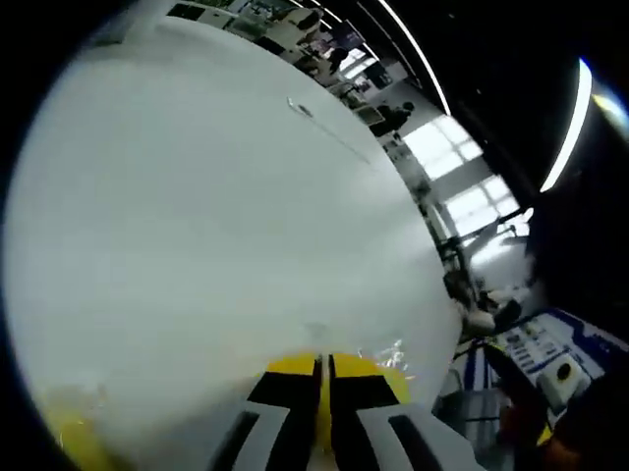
distance camera point <439, 228> -> About 1.90m.
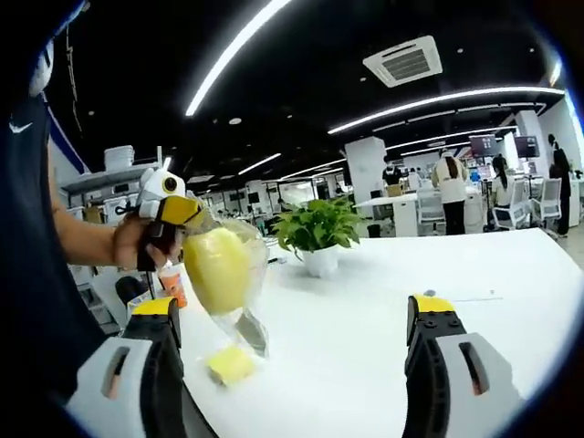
distance camera point <386, 314> -> About 0.42m.
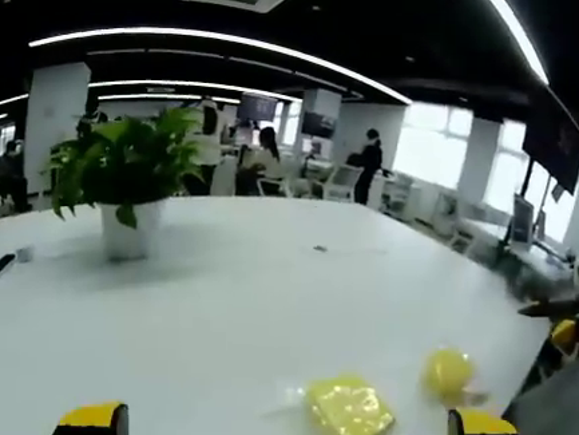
distance camera point <155, 134> -> About 0.48m.
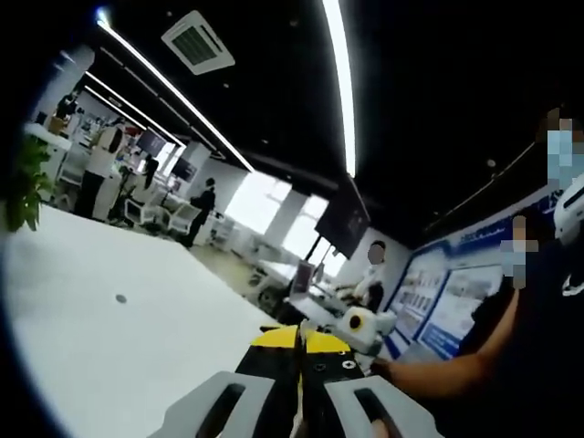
distance camera point <254, 295> -> About 2.47m.
